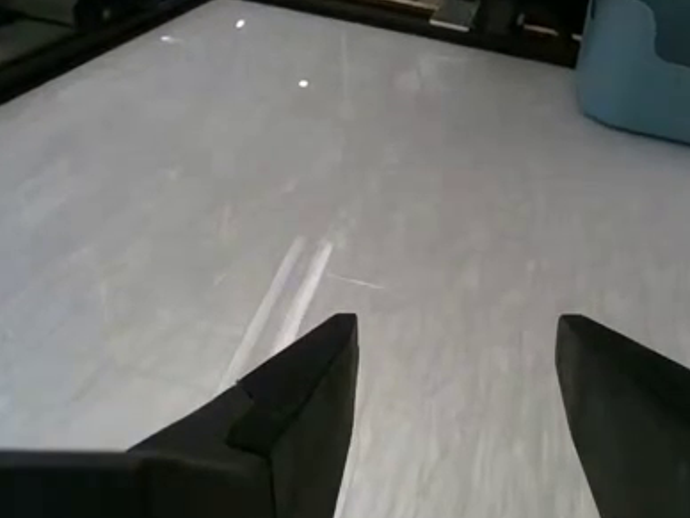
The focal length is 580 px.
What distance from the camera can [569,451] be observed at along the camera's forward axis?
0.252 m

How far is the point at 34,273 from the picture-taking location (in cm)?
31.4

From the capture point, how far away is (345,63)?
602 mm

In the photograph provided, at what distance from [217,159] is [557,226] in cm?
24.8

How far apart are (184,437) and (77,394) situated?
0.717 ft

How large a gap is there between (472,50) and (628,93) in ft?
0.724

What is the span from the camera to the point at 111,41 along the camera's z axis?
576 millimetres

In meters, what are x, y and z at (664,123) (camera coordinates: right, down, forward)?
(0.306, -0.129, 0.524)

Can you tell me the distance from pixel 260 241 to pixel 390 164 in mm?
138

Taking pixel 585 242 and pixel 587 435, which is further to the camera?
pixel 585 242

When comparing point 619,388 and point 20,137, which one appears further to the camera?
point 20,137

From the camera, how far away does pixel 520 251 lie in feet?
1.207

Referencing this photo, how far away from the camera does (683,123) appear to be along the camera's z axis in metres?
0.518

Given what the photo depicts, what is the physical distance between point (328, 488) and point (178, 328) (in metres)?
0.220

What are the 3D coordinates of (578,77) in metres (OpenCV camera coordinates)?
(0.240, -0.187, 0.569)

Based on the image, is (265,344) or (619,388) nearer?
(619,388)

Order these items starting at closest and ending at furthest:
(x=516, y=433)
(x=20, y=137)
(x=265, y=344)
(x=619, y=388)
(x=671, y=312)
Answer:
(x=619, y=388)
(x=516, y=433)
(x=265, y=344)
(x=671, y=312)
(x=20, y=137)

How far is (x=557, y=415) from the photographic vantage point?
0.879 ft

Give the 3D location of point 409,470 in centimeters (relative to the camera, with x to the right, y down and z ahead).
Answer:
(2.7, 8.8, 24.0)

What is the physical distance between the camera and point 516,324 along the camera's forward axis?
31.4cm

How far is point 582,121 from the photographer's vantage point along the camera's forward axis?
1.799 ft

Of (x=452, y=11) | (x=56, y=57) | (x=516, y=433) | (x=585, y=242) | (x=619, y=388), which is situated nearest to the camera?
(x=619, y=388)

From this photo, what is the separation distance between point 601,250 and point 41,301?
336 millimetres
